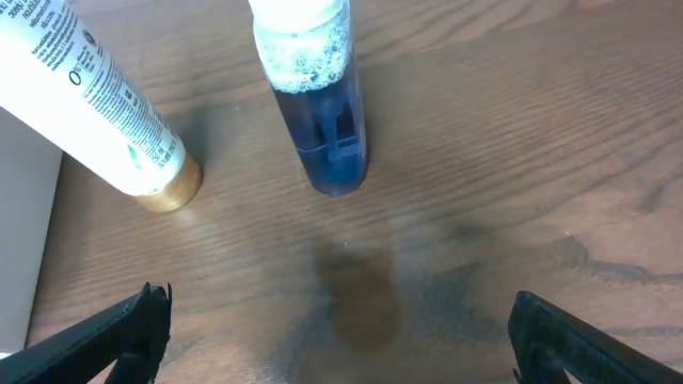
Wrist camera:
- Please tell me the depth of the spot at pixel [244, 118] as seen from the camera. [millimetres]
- Approx. 275 millimetres
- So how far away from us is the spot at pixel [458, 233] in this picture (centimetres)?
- Approx. 20 centimetres
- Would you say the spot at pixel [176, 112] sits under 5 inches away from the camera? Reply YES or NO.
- NO
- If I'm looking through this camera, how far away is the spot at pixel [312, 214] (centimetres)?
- Approx. 22 centimetres
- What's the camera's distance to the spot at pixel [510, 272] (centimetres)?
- Approx. 18 centimetres
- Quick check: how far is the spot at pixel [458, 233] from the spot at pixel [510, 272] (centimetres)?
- Approx. 3 centimetres
